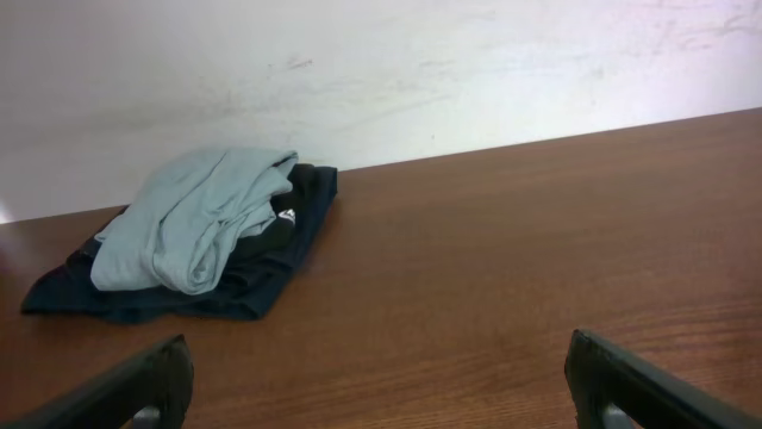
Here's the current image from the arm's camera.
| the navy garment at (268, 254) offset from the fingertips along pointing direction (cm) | 25.5 |
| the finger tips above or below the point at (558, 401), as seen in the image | above |
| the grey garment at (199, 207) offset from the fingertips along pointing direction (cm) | 28.1 |
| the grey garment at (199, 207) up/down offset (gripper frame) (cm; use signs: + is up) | -9.2 |
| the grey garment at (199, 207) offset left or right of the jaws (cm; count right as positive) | -18.3 |
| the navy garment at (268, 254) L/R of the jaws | left |
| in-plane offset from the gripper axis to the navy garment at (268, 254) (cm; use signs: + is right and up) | -11.1, -13.1 |
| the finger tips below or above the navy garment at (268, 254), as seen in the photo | below |
